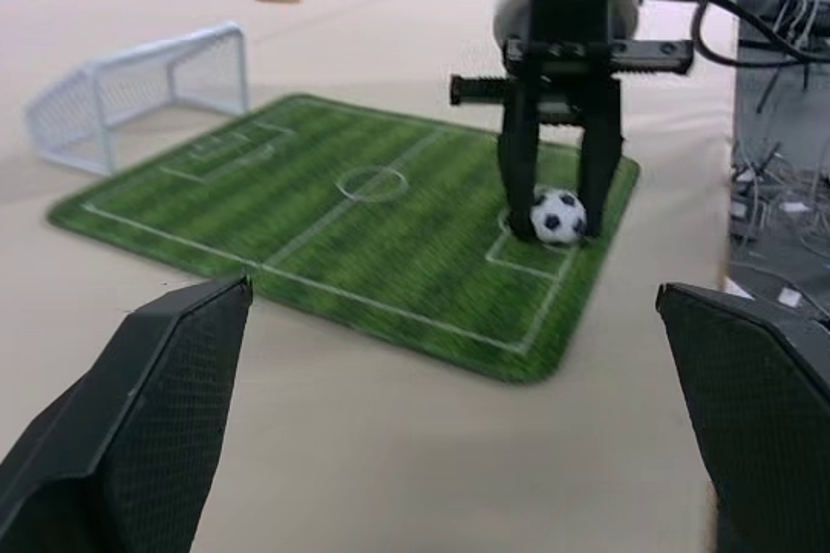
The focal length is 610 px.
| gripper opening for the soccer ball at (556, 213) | 2 centimeters |
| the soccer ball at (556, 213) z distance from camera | 25 centimeters |
